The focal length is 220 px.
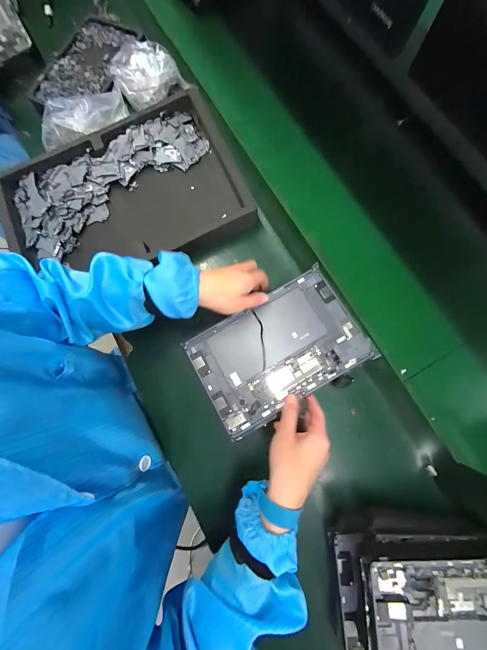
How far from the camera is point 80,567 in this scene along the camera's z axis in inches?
7.12

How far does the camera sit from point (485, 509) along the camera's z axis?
24.2 cm

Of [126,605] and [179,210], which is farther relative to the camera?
[179,210]

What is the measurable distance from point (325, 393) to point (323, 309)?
139mm

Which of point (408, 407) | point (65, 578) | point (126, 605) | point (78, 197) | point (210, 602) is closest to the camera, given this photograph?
point (65, 578)

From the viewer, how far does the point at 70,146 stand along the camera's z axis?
439 mm

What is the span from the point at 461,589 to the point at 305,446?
21.5 cm

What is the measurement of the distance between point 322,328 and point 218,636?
375 millimetres

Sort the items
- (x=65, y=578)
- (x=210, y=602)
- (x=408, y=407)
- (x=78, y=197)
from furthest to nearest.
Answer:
(x=78, y=197) → (x=408, y=407) → (x=210, y=602) → (x=65, y=578)

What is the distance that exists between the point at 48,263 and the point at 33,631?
0.341 meters

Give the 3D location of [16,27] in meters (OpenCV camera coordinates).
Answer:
(-0.496, -0.649, 0.525)

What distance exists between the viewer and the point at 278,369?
34.7cm

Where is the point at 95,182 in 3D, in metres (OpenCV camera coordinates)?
(-0.276, -0.262, 0.432)

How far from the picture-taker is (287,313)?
0.367 meters

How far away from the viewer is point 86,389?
10.78 inches

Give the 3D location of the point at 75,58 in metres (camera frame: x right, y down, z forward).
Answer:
(-0.361, -0.572, 0.512)

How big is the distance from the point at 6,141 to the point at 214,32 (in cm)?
60.4

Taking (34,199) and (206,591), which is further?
(34,199)

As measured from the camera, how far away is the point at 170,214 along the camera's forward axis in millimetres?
438

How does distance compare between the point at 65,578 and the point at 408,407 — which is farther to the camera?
the point at 408,407

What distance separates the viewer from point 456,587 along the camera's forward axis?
229mm

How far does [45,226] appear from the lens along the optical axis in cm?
42.0

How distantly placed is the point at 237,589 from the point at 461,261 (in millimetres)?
668
